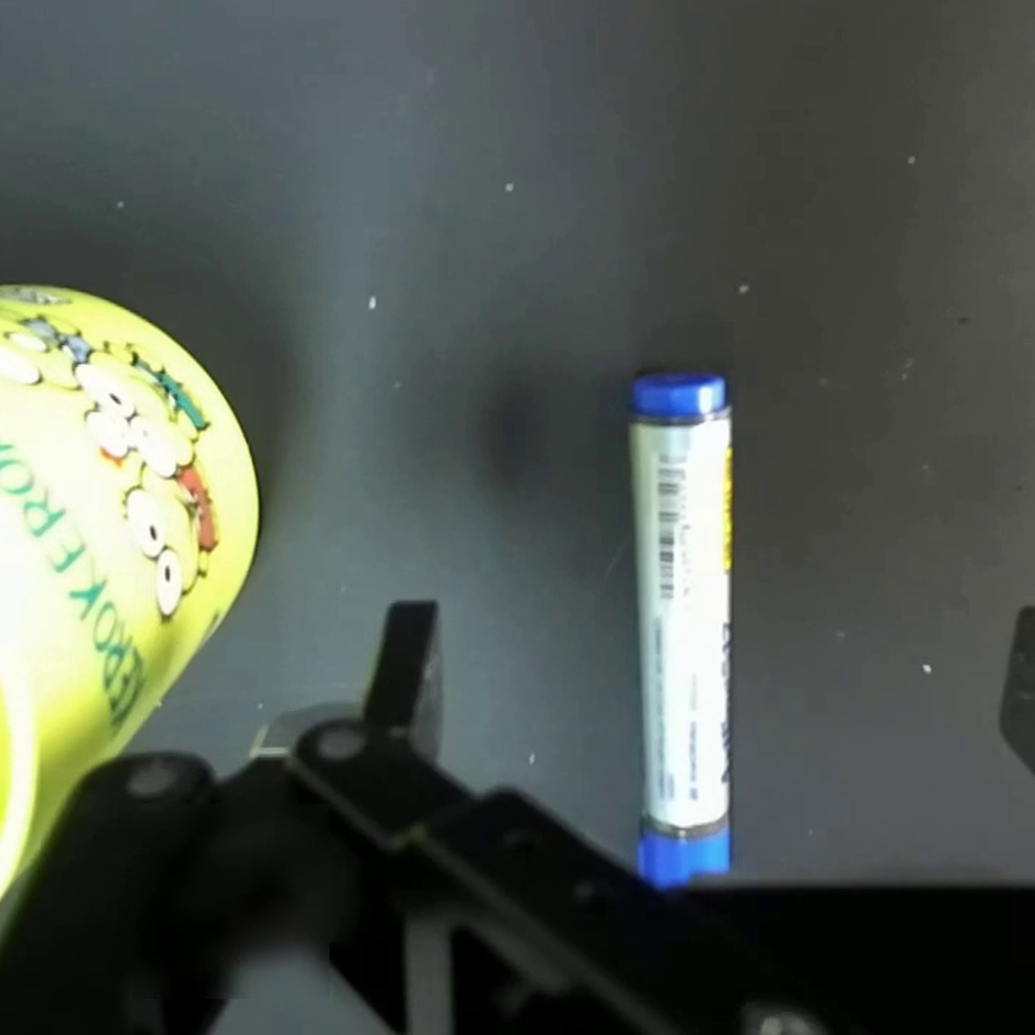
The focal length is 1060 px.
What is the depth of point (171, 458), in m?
0.175
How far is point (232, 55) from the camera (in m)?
0.190
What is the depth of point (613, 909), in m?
0.084
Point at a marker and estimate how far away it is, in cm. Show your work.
Pixel: (684, 617)
Edge pixels: (639, 630), (730, 630)
Size in pixels = 730 − 639 = 91 px
Physical size ≈ 1.7 cm
Depth = focal length × physical size / size in pixels = 1060 × 1.7 / 91 = 19.8 cm
